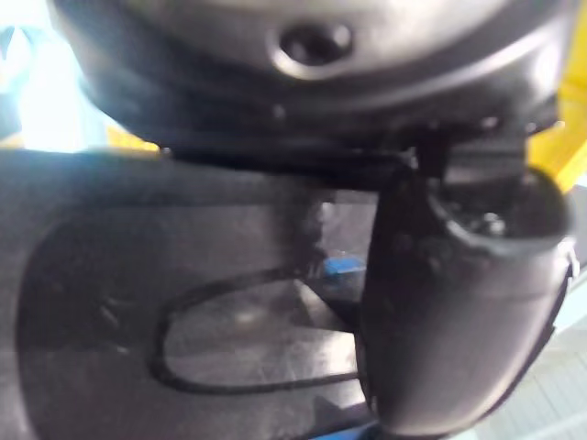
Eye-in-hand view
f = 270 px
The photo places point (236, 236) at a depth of 7.0cm.
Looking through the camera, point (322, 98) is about 4.7cm away.
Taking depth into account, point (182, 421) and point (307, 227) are 6.8cm apart.
